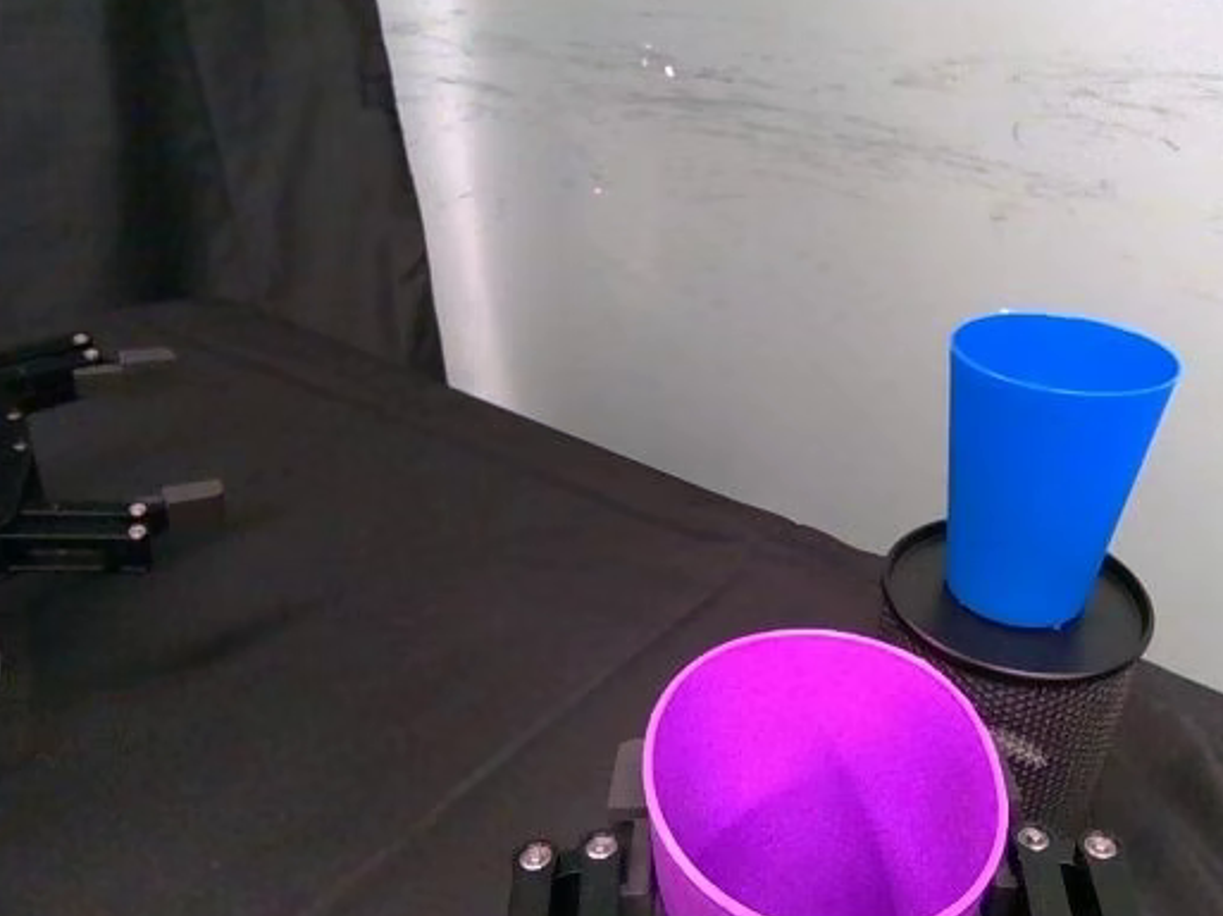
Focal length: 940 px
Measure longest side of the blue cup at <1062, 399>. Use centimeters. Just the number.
9.5
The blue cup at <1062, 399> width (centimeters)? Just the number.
5.1
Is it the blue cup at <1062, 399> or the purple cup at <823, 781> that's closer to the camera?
purple cup
